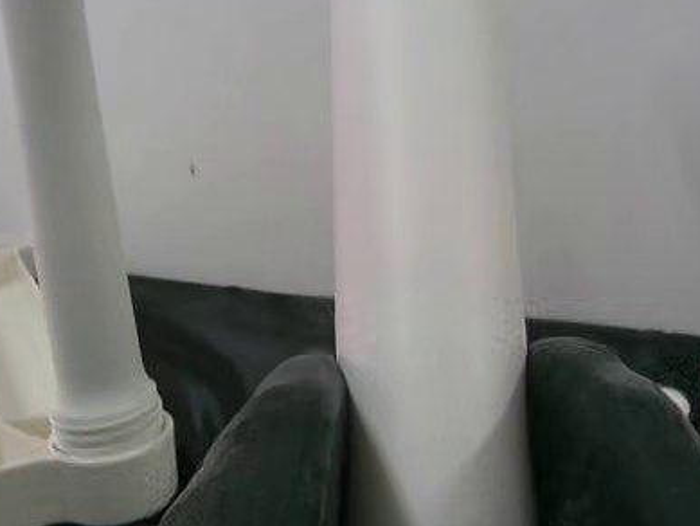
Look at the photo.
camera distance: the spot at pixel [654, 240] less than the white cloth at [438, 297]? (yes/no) I can't spot any white cloth.
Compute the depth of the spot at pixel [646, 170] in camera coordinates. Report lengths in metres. 0.470 metres.
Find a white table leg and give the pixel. [427, 217]
